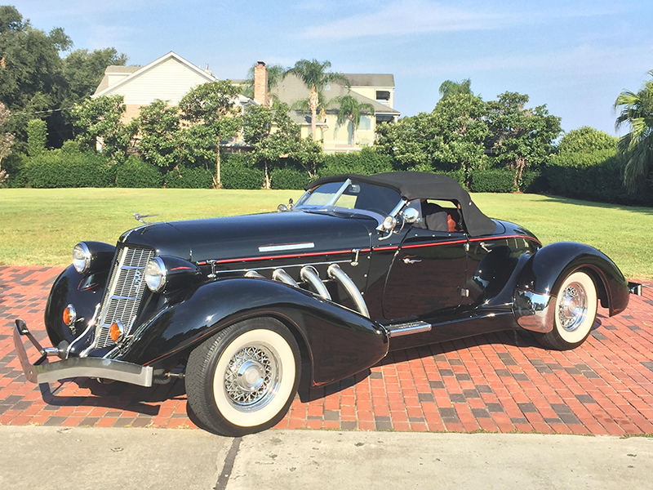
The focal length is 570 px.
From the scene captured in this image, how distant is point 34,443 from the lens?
3.51 metres

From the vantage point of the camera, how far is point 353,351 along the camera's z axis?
13.2 feet

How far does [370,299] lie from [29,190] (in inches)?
1336

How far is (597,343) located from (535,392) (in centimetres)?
168

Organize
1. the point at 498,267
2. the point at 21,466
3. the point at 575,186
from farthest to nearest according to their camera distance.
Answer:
the point at 575,186, the point at 498,267, the point at 21,466

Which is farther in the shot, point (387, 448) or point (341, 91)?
point (341, 91)

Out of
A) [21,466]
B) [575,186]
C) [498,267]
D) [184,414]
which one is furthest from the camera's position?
[575,186]

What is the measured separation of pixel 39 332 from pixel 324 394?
326 centimetres

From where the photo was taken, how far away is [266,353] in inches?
149

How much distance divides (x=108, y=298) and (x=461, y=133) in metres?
37.0

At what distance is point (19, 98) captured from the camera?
4672cm

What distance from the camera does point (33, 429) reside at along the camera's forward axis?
12.1 feet

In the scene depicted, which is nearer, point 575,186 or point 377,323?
point 377,323

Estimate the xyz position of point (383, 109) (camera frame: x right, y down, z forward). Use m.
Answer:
(5.34, -12.72, 53.53)

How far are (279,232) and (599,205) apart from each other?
27158mm

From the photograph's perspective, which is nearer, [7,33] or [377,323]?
[377,323]

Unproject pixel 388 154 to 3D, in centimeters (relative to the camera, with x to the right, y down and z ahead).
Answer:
(434, -627, 3956)

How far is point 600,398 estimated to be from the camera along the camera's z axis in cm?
438

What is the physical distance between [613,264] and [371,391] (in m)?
3.00

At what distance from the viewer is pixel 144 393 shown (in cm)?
441

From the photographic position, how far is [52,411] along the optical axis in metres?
4.05

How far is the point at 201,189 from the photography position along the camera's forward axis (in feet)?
123

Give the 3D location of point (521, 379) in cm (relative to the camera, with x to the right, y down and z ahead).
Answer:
(165, 114, 481)
